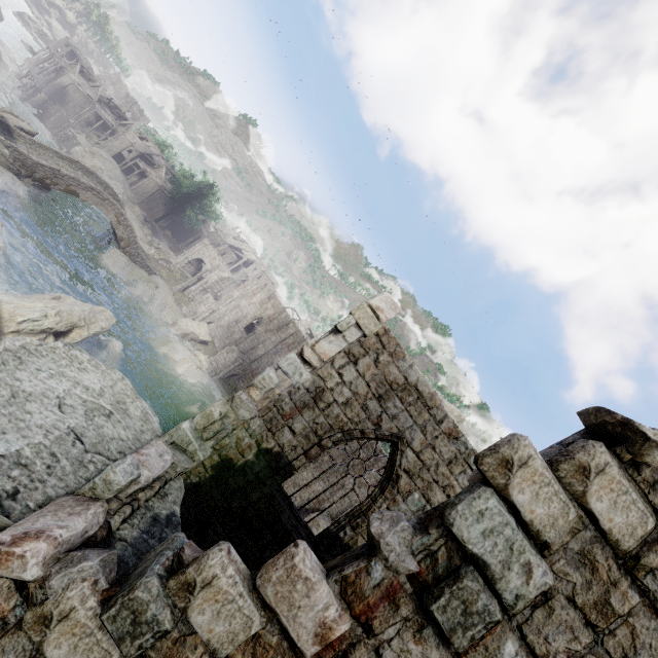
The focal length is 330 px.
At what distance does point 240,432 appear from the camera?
761 centimetres

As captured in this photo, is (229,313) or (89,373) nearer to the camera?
(89,373)

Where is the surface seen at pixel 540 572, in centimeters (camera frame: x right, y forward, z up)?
(136, 212, -157)

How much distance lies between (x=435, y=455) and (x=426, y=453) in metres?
0.22

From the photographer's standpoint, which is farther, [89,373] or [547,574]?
[89,373]

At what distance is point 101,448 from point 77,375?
3.10ft

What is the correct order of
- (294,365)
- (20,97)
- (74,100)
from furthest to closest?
1. (74,100)
2. (20,97)
3. (294,365)

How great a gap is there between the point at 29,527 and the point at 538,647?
3.50 m

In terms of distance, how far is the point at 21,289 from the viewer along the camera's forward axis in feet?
66.1

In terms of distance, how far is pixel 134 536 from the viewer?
3.13 m

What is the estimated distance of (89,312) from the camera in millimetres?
18391

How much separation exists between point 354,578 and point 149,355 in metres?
31.3

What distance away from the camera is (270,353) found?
38.1m

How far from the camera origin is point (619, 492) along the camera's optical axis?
2182 millimetres

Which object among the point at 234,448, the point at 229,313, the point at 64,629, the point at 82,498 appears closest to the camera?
the point at 64,629

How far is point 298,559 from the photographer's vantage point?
2094mm

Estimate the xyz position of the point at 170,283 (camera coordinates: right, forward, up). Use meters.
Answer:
(-20.79, 43.06, 5.99)

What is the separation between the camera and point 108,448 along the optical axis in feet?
11.5

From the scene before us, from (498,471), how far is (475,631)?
989 mm

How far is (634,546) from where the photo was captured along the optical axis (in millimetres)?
2213

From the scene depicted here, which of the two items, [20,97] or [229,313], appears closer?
[229,313]

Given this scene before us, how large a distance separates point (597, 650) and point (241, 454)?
6664mm

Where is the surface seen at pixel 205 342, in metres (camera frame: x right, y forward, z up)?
(-14.76, 39.19, -1.65)
